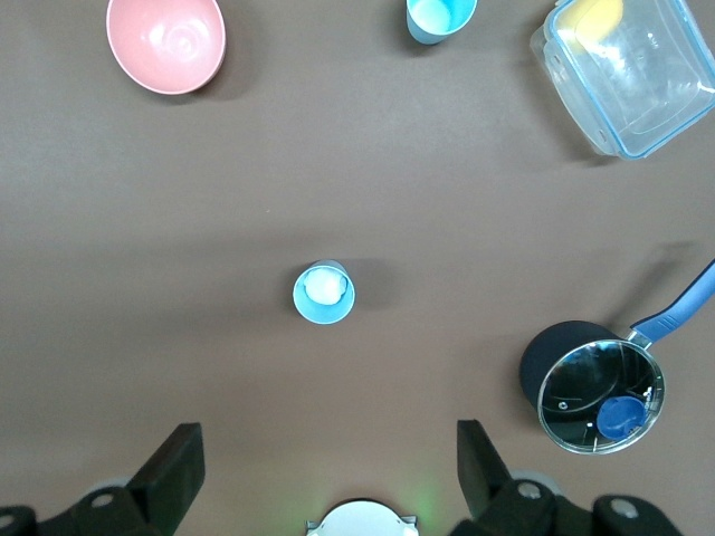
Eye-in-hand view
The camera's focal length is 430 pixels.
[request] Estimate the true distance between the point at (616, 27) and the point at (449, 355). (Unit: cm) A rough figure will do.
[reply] 47 cm
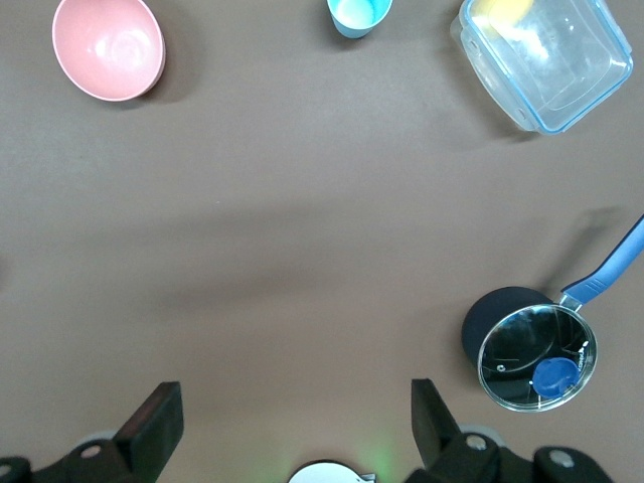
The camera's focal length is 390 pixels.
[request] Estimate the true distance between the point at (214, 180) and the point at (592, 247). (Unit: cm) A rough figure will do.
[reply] 58 cm
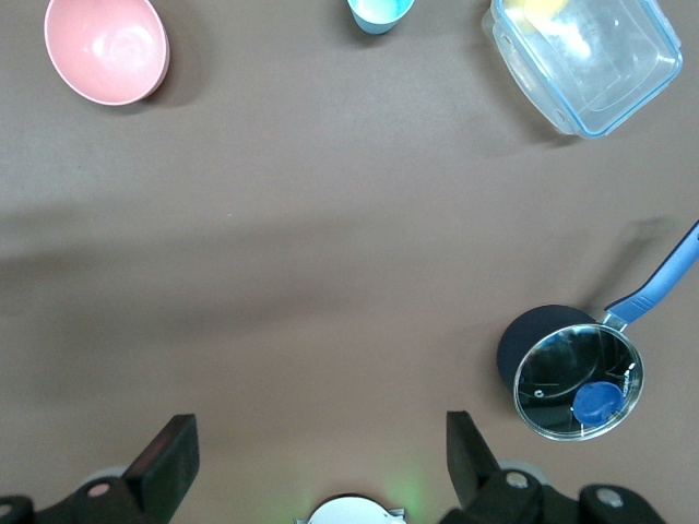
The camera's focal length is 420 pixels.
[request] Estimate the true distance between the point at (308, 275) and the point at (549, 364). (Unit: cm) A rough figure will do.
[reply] 36 cm
